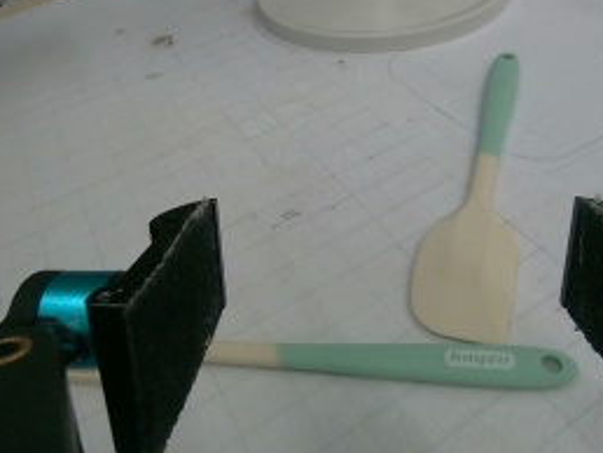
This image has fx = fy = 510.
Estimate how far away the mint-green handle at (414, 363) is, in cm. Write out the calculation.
Real size ≈ 10.4 cm
Edge pixels: (278, 358), (575, 370)
Size in pixels = √((575 - 278)² + (370 - 358)²) = 297 px
Distance from the camera = focal length · real size / size in pixels = 510 · 10.4 / 297 = 17.9 cm
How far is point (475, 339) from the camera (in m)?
0.188
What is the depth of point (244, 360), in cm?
19.1
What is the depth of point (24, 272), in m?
0.241
